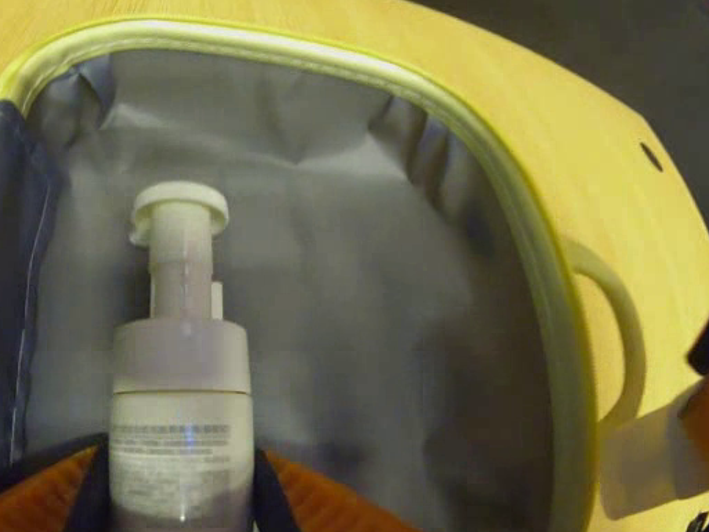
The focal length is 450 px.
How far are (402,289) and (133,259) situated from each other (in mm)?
118

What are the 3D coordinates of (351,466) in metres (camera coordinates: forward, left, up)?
(0.156, -0.005, -0.085)

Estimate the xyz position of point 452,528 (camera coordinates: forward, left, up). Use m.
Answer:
(0.161, -0.056, -0.124)

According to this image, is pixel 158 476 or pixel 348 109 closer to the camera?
pixel 158 476

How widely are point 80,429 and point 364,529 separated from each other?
0.097 m

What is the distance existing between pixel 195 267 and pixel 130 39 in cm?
11.3

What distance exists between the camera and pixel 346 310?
18.4cm

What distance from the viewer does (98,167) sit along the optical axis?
0.153 m

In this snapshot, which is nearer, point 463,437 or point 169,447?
point 169,447

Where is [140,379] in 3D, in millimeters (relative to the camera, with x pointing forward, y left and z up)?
(106, 56, -36)

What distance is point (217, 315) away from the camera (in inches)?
5.20

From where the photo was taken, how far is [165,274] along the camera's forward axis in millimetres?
125

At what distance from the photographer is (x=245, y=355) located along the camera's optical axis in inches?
5.08

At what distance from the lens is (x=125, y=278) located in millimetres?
142

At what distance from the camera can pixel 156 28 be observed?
0.145 m

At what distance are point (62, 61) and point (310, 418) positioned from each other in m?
0.181

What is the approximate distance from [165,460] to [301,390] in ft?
0.227

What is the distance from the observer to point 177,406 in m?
0.104

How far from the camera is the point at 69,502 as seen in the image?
3.05 inches

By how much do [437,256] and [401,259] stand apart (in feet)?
0.079

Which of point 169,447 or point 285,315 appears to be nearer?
point 169,447
